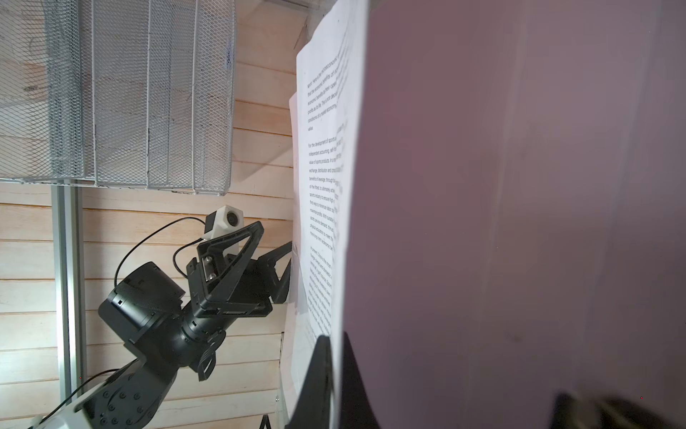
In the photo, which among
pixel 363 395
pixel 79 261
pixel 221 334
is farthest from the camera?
pixel 79 261

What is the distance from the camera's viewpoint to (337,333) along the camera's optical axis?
117 mm

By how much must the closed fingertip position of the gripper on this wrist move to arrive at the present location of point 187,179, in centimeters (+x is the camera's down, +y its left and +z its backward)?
(-10.4, 25.7, -35.3)

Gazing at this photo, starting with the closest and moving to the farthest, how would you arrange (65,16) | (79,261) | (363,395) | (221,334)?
(363,395) < (221,334) < (65,16) < (79,261)

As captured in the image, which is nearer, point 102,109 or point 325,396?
point 325,396

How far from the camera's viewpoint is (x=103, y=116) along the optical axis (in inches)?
16.96

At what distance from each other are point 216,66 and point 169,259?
15.27 inches

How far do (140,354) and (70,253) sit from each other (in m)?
0.346

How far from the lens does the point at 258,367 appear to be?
0.616 meters

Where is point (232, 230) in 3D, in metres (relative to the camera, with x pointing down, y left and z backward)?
(0.025, 0.129, -0.329)

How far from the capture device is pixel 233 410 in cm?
61.6

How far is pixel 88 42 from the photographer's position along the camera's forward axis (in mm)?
416

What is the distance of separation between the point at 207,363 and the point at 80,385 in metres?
0.397

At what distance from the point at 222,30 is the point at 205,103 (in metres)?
0.113

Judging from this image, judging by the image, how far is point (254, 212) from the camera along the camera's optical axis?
559 millimetres

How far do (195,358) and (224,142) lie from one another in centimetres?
32.6

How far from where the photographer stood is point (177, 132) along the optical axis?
0.445 metres

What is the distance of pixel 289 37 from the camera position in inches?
20.64

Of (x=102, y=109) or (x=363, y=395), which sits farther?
(x=102, y=109)

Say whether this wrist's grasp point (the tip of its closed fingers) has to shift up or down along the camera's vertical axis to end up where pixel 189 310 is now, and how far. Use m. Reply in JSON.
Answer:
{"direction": "down", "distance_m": 0.059}

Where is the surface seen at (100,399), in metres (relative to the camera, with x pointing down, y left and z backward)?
(0.189, 0.239, -0.254)

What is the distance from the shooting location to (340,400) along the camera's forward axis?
0.063m

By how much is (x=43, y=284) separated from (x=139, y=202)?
238mm

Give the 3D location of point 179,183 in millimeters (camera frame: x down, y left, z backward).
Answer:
(-46, 268, -439)

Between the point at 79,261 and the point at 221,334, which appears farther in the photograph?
the point at 79,261

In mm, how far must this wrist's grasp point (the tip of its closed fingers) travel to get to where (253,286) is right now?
233

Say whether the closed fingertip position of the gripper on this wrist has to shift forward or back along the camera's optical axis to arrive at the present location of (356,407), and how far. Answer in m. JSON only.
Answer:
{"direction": "back", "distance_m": 0.033}
